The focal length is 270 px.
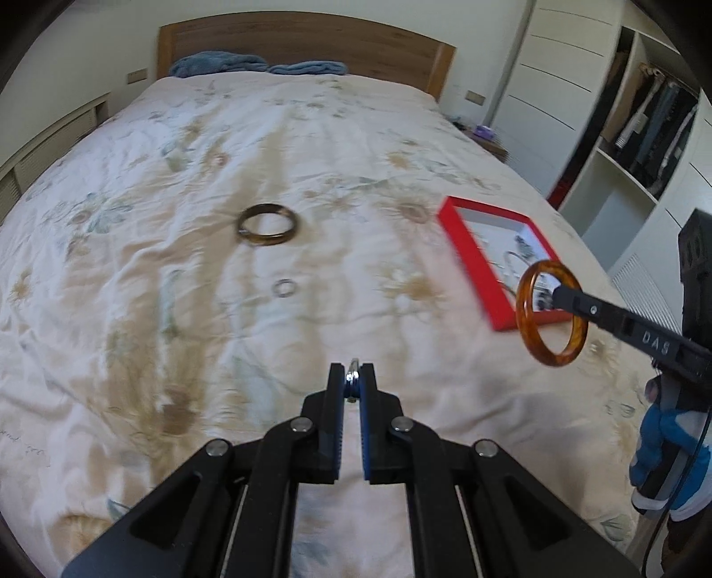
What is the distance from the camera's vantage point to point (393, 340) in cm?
25.0

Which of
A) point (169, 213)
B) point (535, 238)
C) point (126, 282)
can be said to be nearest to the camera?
point (126, 282)

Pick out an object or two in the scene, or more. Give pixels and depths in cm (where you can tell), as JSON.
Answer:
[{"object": "wooden headboard", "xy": [307, 42]}, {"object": "red box", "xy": [458, 240], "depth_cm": 34.2}, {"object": "open wardrobe", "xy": [645, 133]}, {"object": "dark brown bangle", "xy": [266, 224]}, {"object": "small silver ring", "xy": [283, 288]}]

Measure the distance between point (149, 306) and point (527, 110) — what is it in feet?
6.973

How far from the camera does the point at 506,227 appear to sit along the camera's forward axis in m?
0.430

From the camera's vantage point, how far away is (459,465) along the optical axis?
0.203ft

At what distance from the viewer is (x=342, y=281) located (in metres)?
0.283

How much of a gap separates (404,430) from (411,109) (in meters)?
1.347

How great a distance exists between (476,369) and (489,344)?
40 mm

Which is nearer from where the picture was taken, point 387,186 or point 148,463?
point 148,463

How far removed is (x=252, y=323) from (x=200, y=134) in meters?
0.544

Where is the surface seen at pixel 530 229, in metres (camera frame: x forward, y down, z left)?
(0.421, -0.132, -0.331)

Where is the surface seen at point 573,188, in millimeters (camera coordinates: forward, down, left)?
(1120, -660, -1308)

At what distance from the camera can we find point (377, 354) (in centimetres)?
23.7

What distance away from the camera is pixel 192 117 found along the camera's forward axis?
1.788ft

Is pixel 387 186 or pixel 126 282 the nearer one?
pixel 126 282

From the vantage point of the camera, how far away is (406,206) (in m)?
0.395

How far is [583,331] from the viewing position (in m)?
0.150
